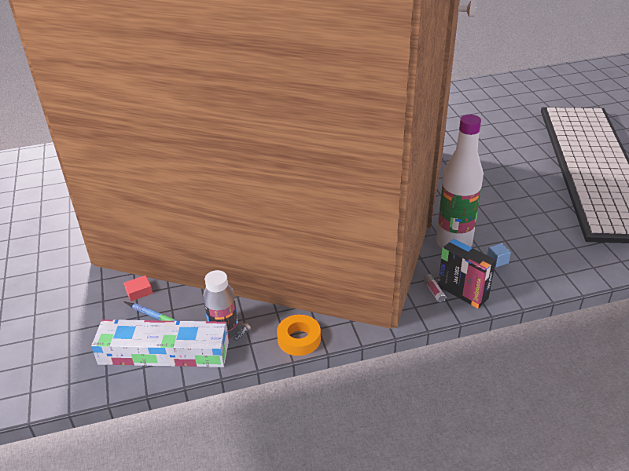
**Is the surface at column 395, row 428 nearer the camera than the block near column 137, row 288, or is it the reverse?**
The block near column 137, row 288

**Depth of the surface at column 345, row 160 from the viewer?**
83.5cm

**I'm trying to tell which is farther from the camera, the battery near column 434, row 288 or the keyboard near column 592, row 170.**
The keyboard

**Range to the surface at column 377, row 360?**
181.4cm

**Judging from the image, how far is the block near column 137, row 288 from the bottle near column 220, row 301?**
17.8cm

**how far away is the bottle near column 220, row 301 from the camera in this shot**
94.1cm

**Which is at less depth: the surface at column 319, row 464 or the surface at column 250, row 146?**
The surface at column 250, row 146

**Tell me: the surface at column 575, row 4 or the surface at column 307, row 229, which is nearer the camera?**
The surface at column 307, row 229

